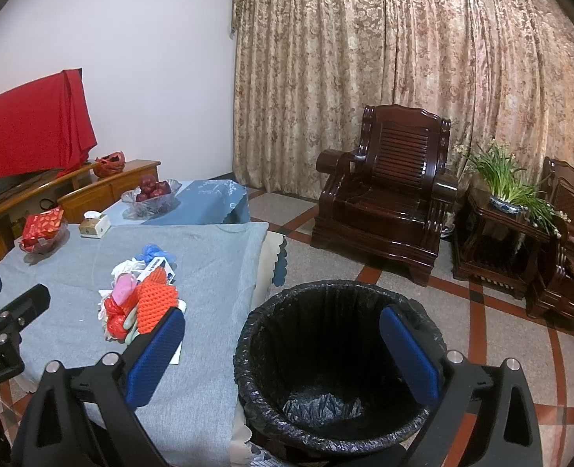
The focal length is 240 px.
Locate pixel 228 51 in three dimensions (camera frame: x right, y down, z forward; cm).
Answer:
(-66.4, -210.6, 213.2)

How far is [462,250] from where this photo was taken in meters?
1.239

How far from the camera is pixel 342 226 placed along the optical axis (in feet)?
4.695

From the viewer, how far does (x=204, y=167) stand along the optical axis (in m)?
2.457

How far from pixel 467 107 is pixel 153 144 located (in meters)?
2.678

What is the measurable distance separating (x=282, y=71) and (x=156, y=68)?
48.71 inches

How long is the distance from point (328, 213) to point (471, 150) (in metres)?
1.222

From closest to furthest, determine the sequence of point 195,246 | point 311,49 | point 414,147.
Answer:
point 195,246 → point 414,147 → point 311,49

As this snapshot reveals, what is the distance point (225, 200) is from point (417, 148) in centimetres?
141.3

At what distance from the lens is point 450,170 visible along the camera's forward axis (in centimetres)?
146.8

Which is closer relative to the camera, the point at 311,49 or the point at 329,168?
the point at 329,168

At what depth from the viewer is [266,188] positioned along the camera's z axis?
8.720 ft

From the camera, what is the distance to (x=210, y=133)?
238.4cm

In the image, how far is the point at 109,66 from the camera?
117.0 cm

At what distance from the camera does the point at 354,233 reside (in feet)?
4.586

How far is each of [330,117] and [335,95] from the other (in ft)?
0.735

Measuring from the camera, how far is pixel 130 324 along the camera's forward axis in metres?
0.335

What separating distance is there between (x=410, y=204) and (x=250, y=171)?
6.030 feet

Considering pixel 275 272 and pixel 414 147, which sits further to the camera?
pixel 414 147

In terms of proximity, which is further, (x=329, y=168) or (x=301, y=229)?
(x=301, y=229)

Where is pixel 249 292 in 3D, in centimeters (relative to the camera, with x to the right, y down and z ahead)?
(-7.4, 11.6, 46.0)

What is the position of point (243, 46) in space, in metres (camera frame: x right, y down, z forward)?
(-0.483, -2.154, 2.131)

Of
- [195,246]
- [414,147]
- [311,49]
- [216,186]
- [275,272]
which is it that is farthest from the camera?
[311,49]
